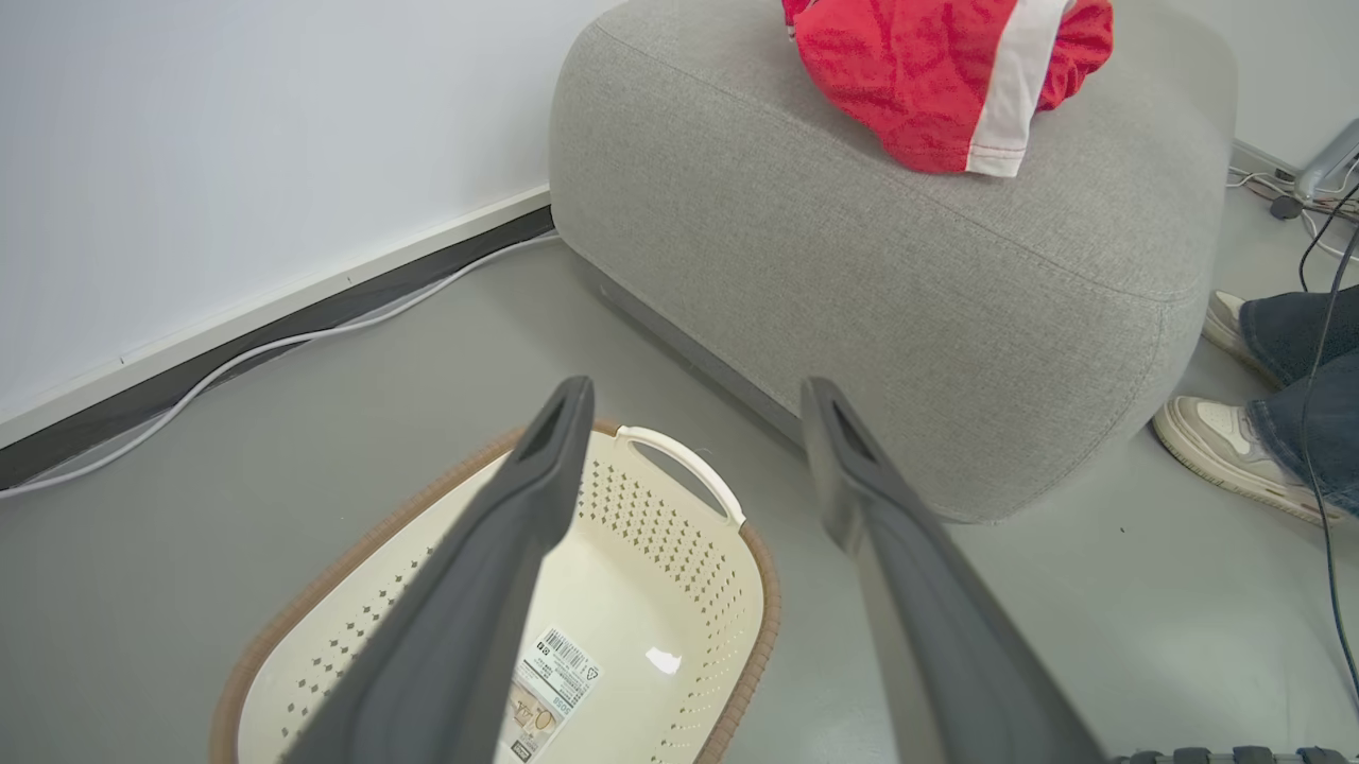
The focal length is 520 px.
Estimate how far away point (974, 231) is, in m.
0.298
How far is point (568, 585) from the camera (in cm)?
41.8
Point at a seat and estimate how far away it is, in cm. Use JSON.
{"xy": [902, 277], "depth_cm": 31.9}
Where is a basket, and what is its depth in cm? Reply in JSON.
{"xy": [658, 531], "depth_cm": 39.6}
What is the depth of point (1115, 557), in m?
0.491
